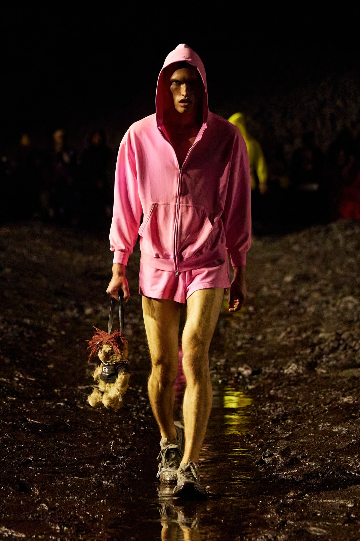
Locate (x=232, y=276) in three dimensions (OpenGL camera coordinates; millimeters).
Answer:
(816, -101, -23812)

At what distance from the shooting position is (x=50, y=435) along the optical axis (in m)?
10.0

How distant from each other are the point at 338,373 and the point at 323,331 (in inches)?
132

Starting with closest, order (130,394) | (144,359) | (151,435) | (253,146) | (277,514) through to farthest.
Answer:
(277,514) → (151,435) → (130,394) → (144,359) → (253,146)

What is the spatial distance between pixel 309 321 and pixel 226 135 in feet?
32.0

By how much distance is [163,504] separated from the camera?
751 centimetres

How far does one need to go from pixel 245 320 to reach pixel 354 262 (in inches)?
232

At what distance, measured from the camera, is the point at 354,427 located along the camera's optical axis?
9.77 meters

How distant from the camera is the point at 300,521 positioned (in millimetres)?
6801

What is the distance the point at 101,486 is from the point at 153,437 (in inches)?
87.2

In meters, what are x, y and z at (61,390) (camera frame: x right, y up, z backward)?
(-0.97, -0.98, -12.51)

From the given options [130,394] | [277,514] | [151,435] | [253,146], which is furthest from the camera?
[253,146]

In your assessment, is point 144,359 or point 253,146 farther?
point 253,146

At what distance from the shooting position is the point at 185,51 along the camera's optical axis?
803cm

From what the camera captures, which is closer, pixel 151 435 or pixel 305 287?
pixel 151 435

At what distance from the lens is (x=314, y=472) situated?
838cm

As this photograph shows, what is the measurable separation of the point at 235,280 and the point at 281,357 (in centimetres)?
658

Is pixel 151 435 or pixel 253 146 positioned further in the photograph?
pixel 253 146

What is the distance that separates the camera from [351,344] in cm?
1477

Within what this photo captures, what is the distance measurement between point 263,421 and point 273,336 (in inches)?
240

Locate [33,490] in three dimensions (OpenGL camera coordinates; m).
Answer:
(-0.75, -1.12, -7.80)

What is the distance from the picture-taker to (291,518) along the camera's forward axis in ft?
22.7

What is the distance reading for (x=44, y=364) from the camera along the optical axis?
14.1 metres
